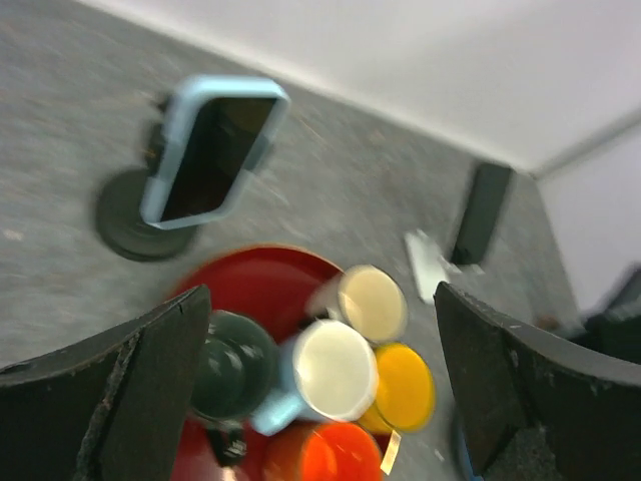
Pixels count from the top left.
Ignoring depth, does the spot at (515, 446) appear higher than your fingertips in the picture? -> No
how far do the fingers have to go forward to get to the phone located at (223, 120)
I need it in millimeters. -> 151 mm
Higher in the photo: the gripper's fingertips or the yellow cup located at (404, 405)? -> The gripper's fingertips
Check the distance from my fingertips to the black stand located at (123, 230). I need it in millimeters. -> 320 mm
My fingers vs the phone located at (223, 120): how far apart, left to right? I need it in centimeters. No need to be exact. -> Left 7 cm
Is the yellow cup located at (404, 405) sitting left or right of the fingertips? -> Right
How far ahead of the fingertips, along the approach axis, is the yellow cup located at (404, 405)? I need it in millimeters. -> 50 mm
